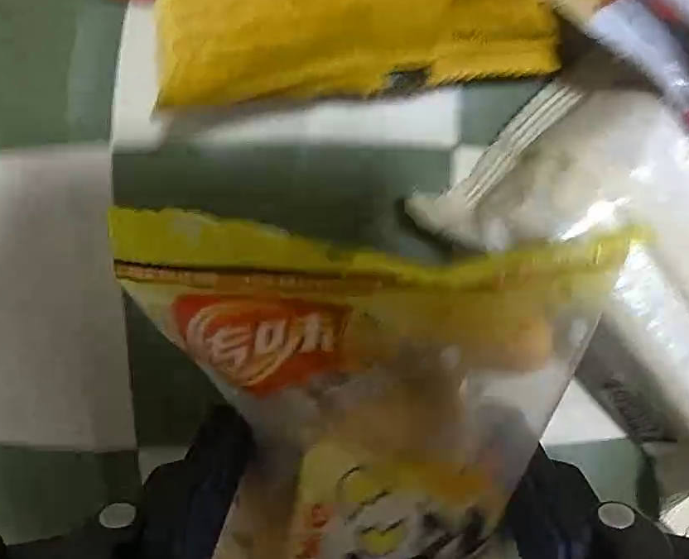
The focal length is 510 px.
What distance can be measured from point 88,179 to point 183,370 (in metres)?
0.049

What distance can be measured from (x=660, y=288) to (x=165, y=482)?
3.96 inches

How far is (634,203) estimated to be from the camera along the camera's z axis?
0.281 feet

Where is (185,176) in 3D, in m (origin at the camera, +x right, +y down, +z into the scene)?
(-0.035, -0.022, 0.105)

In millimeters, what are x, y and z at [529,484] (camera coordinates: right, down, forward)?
(33, 37, 81)

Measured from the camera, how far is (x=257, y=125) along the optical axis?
106mm

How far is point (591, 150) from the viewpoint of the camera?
8.8 centimetres

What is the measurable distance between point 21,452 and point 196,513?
6.3cm

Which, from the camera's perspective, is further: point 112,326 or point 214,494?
point 112,326

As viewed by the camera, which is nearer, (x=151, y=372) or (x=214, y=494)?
(x=214, y=494)

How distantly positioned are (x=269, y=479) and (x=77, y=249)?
66 mm

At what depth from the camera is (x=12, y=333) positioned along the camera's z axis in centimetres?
10.3

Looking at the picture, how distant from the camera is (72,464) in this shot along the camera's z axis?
0.104 m

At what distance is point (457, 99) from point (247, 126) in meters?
0.047

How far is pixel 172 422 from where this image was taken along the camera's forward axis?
107mm

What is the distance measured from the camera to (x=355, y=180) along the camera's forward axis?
107 mm

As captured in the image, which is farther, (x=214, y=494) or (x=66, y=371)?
(x=66, y=371)

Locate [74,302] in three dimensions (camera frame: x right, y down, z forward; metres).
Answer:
(-0.062, 0.005, 0.104)

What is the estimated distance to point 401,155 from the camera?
0.352 feet

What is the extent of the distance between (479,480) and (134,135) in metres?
0.101

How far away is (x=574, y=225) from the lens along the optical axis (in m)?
0.087
